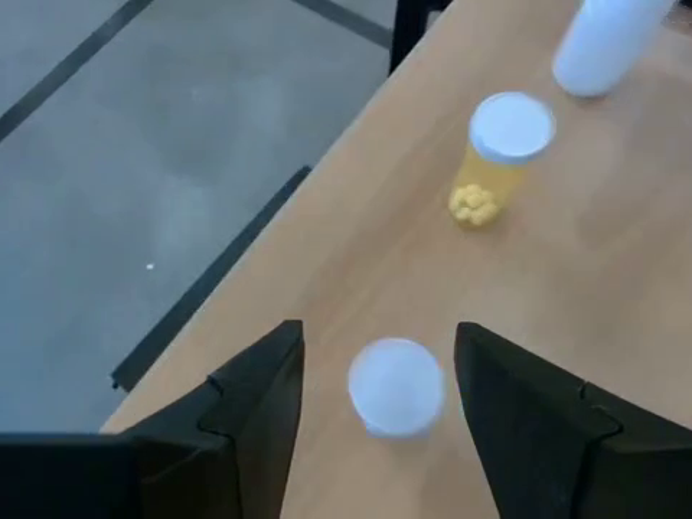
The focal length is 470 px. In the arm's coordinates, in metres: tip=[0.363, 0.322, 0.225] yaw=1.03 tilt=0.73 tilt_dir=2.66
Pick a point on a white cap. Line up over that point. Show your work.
White cap: at (511, 131)
Spot straight below the gripper: (386, 361)
Offset right in the image ≈ 0.044 m
Offset up in the image ≈ 0.075 m
Image right, in the arm's axes = (cos(yaw), sin(yaw)) = (cos(1.03), sin(1.03)) = (0.515, 0.857)
Image up, in the arm's axes = (-sin(yaw), cos(yaw)) = (-0.857, 0.515)
Move = offset right × image right + offset up × image up = 0.044 × (0.515, 0.857) + 0.075 × (-0.857, 0.515) = (-0.042, 0.076) m
New position = tip + move = (0.363, 0.322) + (-0.042, 0.076) = (0.321, 0.398) m
Distance to move = √((-0.042)² + 0.076²) = 0.087 m
Already lined up (within 0.02 m)? 0.087 ≥ 0.02, so no
